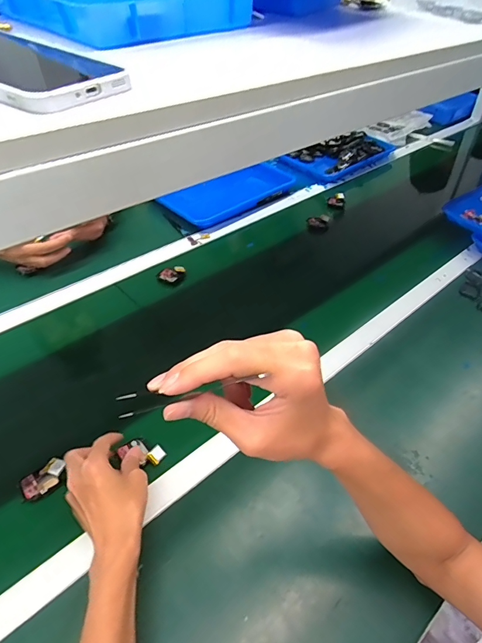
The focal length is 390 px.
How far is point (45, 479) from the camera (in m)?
0.483
